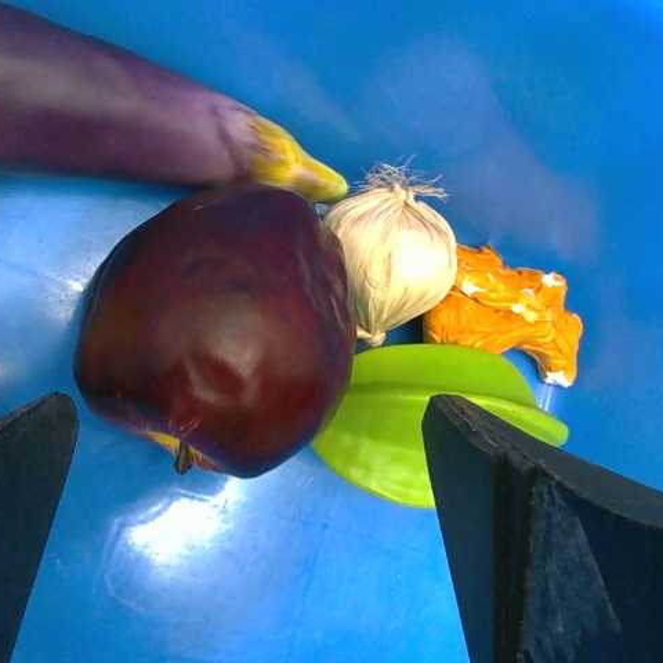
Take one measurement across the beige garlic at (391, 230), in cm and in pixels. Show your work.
Actual size ≈ 5.2 cm
Edge pixels: (373, 169), (417, 315)
Size in pixels = √((417 − 373)² + (315 − 169)²) = 152 px
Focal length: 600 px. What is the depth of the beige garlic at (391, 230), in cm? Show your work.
Distance = focal length × actual size / size in pixels = 600 × 5.2 / 152 = 20.5 cm
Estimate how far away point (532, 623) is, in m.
0.089
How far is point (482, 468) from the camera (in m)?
0.109
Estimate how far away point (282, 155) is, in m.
0.192
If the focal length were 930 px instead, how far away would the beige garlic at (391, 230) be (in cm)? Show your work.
Distance = focal length × actual size / size in pixels = 930 × 5.2 / 152 = 31.8 cm
